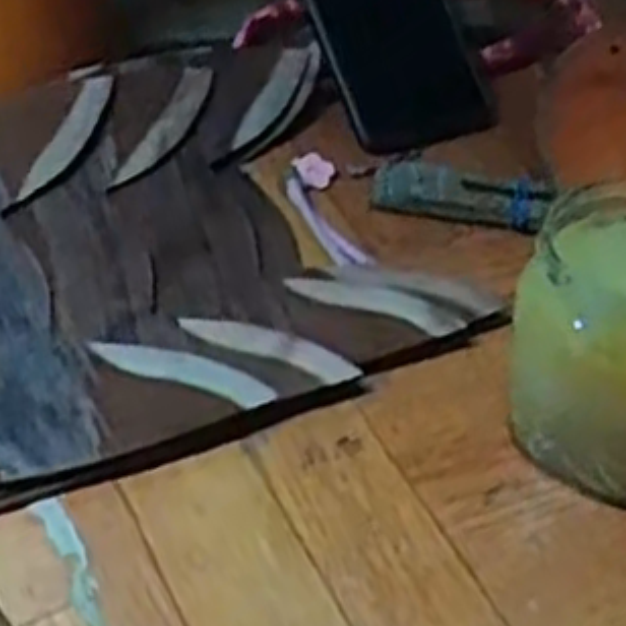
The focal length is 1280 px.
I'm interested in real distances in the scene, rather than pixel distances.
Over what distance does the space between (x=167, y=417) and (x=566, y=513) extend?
15.7 centimetres

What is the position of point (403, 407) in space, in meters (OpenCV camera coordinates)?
(0.037, 0.038, 0.517)

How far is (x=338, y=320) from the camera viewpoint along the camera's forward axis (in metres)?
0.550

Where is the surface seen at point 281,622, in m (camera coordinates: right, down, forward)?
(-0.011, 0.106, 0.445)

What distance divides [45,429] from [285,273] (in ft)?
0.452

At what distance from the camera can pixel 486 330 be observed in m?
0.544

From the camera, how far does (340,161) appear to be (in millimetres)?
643

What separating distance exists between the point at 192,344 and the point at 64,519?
3.64 inches

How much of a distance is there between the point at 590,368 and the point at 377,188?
0.677 ft

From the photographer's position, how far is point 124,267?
56.6 cm

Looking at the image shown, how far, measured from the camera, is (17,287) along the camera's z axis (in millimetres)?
548

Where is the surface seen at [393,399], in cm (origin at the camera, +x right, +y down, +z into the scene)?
(3.3, 3.5, 52.0)

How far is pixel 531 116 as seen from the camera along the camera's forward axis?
65.0 centimetres

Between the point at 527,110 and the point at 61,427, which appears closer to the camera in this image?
the point at 61,427

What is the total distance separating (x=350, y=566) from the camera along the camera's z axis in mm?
463

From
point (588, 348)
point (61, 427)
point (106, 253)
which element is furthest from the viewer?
point (106, 253)

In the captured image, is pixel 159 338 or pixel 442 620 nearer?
pixel 442 620

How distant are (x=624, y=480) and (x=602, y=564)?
0.033m

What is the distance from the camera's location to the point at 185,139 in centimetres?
62.9

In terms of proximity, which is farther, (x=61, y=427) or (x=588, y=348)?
(x=61, y=427)

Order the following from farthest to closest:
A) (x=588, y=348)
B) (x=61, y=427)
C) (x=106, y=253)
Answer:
(x=106, y=253)
(x=61, y=427)
(x=588, y=348)

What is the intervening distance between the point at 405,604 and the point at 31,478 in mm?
145

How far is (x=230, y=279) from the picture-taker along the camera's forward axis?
0.571m
